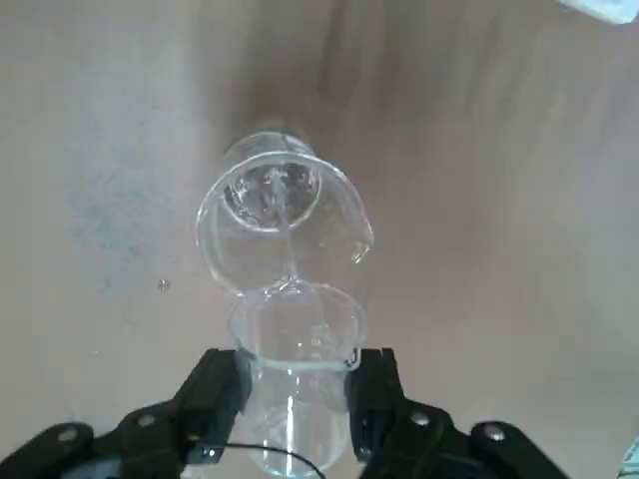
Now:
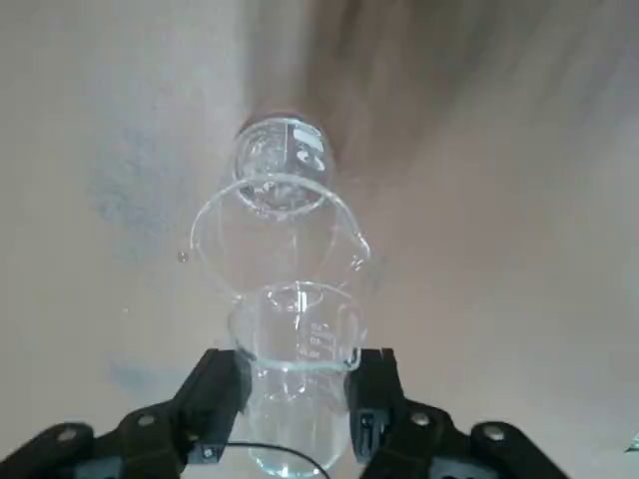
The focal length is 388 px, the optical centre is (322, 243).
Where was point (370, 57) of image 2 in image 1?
[351, 75]
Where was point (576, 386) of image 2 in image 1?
[564, 404]
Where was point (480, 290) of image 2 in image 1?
[465, 304]
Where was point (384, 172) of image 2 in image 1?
[368, 185]
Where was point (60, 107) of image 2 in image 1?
[43, 124]
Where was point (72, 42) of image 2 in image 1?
[63, 59]
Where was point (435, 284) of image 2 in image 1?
[422, 301]
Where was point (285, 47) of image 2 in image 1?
[273, 66]
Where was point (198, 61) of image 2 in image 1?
[189, 78]
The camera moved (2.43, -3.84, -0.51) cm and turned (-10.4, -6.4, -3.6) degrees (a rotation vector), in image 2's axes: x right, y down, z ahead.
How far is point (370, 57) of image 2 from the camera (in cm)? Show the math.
Match in image 1: (351, 75)
Lens distortion: small
With the camera's turn undone = (351, 75) rotated by (10.4, 6.4, 3.6) degrees = (415, -17)
Shift in y = -17 − 57 = -74 px
Pixels from centre = -17 − 243 = -260 px
Depth = (focal length × move down − pixels from centre × move ahead) ÷ shift = (388 × (-3.84) − (-260) × (-0.51)) ÷ (-74) = (-1489.92 − 132.6) ÷ (-74) = -1622.52 ÷ (-74) = 21.9 cm
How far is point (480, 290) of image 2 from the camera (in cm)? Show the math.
Match in image 1: (465, 304)
Lens distortion: small
With the camera's turn undone = (465, 304) rotated by (10.4, 6.4, 3.6) degrees = (512, 245)
Shift in y = 245 − 290 = -45 px
Pixels from centre = 245 − 243 = 2 px
Depth = (focal length × move down − pixels from centre × move ahead) ÷ shift = (388 × (-3.84) − 2 × (-0.51)) ÷ (-45) = (-1489.92 − (-1.02)) ÷ (-45) = -1488.9 ÷ (-45) = 33.1 cm
